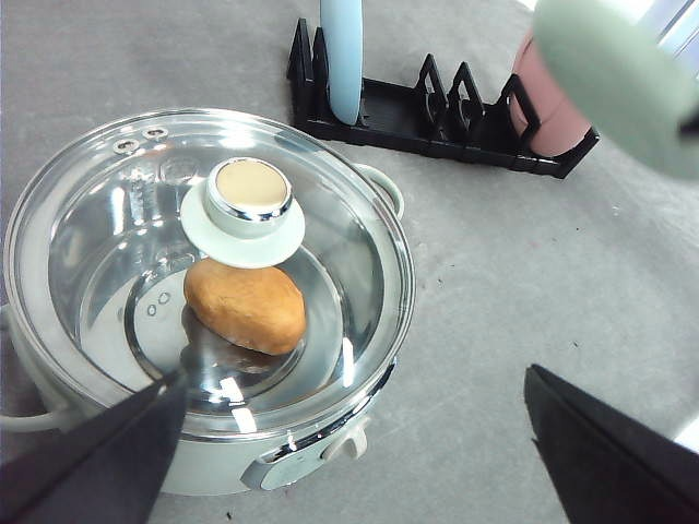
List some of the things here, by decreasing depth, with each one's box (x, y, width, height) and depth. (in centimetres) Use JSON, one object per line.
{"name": "black dish rack", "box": [287, 19, 312, 160], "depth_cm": 68.1}
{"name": "pink cup", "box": [509, 31, 82, 126], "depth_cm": 63.2}
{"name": "light blue plate", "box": [320, 0, 43, 126], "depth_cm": 46.3}
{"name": "glass pot lid", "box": [4, 109, 410, 330], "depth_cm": 35.0}

